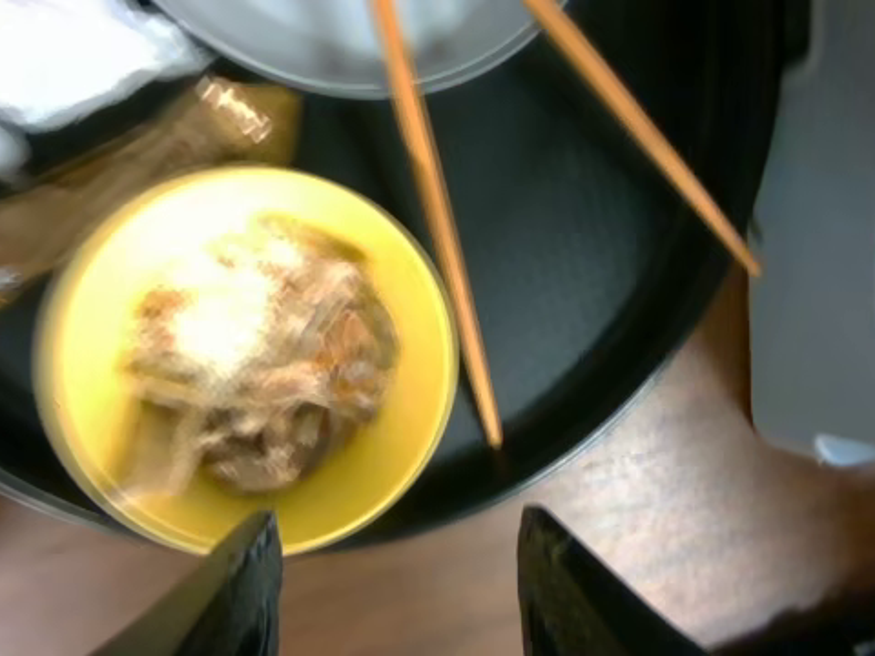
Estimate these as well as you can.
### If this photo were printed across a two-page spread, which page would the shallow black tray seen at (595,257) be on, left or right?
Right.

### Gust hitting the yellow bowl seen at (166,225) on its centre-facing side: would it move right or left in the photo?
Left.

